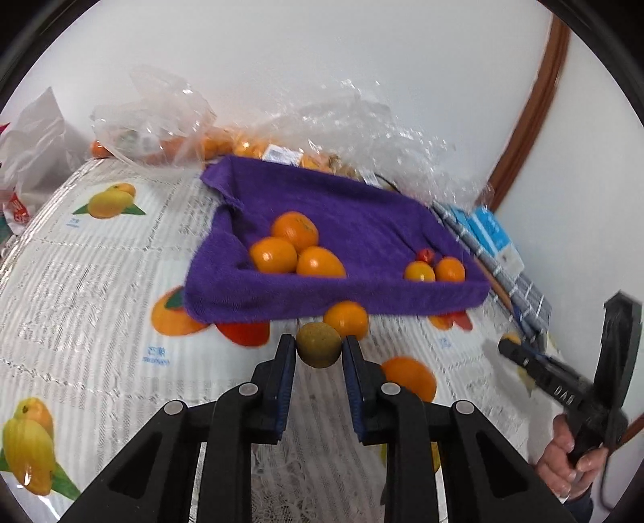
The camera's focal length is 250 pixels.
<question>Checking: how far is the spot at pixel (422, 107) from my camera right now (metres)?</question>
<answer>0.423 metres.</answer>
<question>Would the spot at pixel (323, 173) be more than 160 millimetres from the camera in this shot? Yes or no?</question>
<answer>Yes.</answer>
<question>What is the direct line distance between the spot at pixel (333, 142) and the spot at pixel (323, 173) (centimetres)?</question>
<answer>13.4 centimetres.</answer>
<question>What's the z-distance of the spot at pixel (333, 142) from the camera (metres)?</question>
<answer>0.404 metres.</answer>
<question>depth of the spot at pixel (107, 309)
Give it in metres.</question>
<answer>0.120 metres.</answer>
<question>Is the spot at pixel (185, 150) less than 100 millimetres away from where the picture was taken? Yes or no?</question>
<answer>No.</answer>
